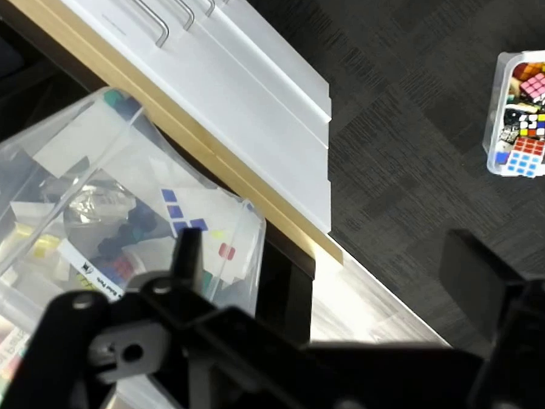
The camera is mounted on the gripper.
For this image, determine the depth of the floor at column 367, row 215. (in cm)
As far as I can tell, the floor at column 367, row 215 is 157.6 cm from the camera.
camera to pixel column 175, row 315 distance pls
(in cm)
Pixel column 175, row 315 lies at roughly 10.2 cm from the camera.
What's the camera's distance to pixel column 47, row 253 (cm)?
Pixel column 47, row 253 sits 27.0 cm from the camera.
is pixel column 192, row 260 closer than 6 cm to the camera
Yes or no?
No.
